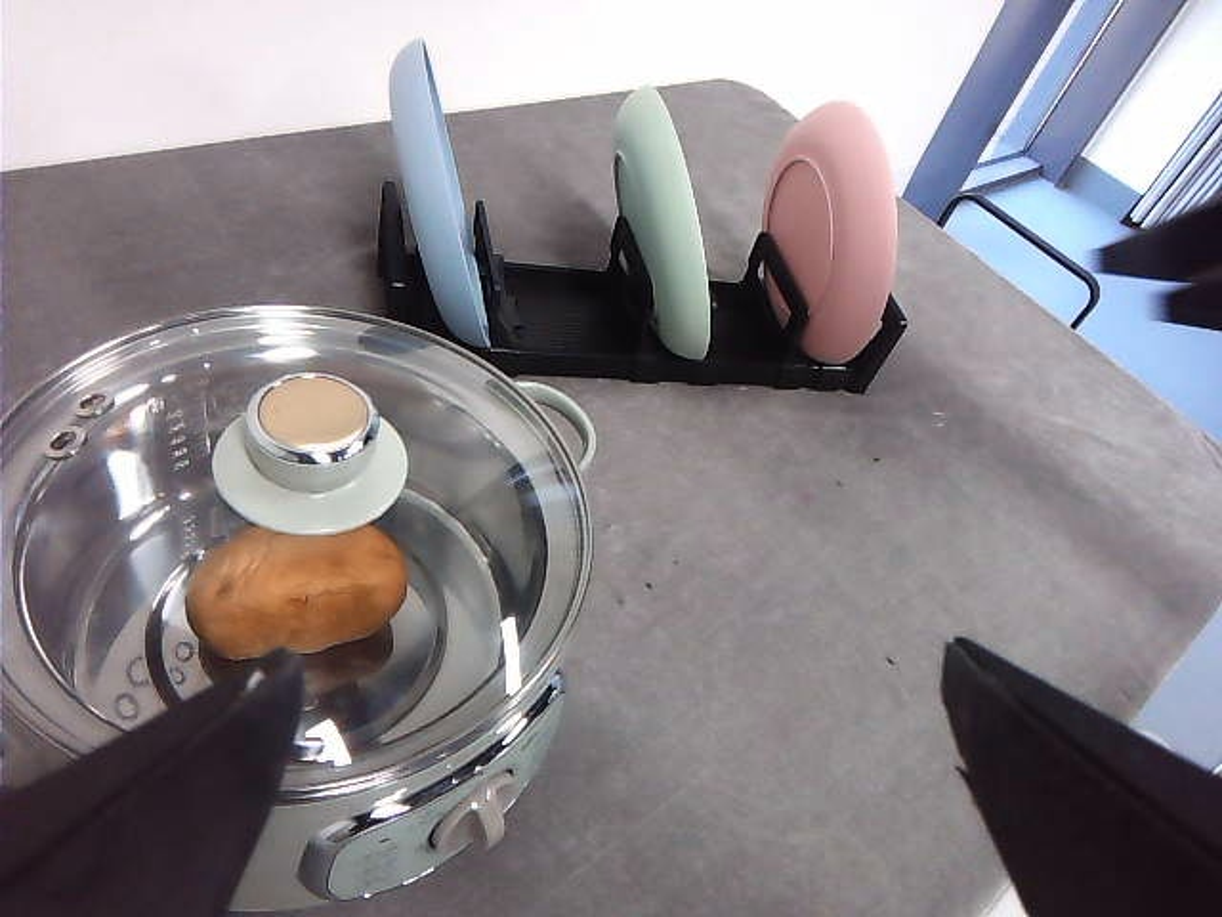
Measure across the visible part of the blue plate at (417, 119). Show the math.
Actual size: about 3.4 cm
Opposite edges: (407, 203), (461, 190)
Size in pixels = sqrt((461 - 407)^2 + (203 - 190)^2) = 56 px
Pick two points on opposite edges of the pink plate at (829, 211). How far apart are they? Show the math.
Actual size: about 19.4 cm
Opposite edges: (830, 104), (830, 362)
Size in pixels = 362 - 104 = 258 px
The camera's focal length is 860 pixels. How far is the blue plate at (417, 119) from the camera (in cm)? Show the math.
Depth = focal length * actual size / size in pixels = 860 * 3.4 / 56 = 52.2 cm
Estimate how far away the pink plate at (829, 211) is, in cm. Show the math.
Depth = focal length * actual size / size in pixels = 860 * 19.4 / 258 = 64.7 cm
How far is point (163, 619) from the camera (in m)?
0.413
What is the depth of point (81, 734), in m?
0.287
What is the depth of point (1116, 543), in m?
0.722
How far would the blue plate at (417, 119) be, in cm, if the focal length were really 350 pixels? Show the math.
Depth = focal length * actual size / size in pixels = 350 * 3.4 / 56 = 21.2 cm
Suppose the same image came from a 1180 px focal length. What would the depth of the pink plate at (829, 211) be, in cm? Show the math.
Depth = focal length * actual size / size in pixels = 1180 * 19.4 / 258 = 88.7 cm
